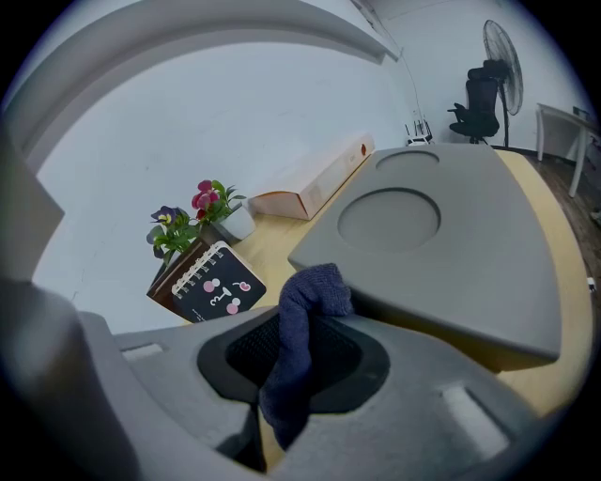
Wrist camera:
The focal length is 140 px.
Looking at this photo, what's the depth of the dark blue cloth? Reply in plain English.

The camera depth at the dark blue cloth is 8.7cm.

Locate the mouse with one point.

I can't find the mouse in this picture.

